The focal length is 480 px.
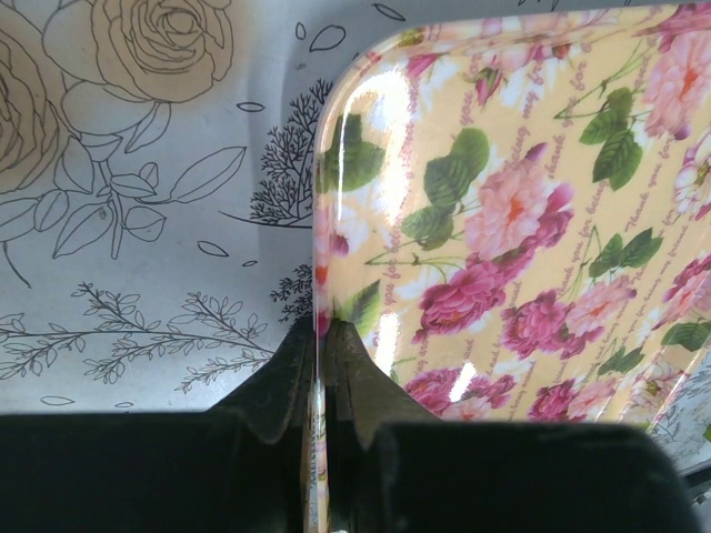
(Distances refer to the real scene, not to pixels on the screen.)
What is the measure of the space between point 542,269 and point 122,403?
14.6cm

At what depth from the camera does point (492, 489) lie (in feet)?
0.099

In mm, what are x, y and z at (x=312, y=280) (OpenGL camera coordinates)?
(-13, -4, -140)

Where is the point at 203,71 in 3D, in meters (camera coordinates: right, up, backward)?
(-0.031, 0.040, -0.097)

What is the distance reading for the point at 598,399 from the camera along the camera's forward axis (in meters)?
0.261

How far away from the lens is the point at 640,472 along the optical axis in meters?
0.031

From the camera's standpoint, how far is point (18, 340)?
4.43 inches

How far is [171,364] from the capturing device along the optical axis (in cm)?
13.6

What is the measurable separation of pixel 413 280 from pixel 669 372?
0.199 metres

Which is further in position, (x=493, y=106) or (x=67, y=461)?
(x=493, y=106)

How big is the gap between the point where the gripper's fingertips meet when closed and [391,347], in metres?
0.028

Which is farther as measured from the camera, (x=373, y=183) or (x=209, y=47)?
(x=373, y=183)

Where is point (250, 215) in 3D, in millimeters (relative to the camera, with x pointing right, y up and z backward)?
(-27, 13, -120)

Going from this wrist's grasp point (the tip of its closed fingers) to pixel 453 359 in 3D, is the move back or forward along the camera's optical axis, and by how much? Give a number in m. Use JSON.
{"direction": "forward", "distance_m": 0.035}

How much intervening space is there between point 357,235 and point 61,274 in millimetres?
74

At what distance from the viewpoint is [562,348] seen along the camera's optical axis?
212 mm

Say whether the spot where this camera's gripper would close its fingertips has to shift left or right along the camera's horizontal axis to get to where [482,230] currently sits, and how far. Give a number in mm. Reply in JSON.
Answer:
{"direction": "right", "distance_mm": 49}

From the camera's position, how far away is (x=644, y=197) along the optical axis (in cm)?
17.4

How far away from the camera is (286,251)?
13.0 centimetres

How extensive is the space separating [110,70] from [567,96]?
0.374 ft

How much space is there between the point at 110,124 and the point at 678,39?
0.151 m

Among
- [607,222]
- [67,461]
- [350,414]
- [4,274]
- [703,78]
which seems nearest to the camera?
[67,461]

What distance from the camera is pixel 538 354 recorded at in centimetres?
20.6

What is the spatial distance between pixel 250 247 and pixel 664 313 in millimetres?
209

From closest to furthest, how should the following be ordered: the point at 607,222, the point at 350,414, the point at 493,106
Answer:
the point at 350,414 < the point at 493,106 < the point at 607,222

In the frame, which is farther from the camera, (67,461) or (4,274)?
(4,274)

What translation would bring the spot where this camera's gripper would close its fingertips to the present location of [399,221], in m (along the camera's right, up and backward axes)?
(0.022, 0.033, 0.013)
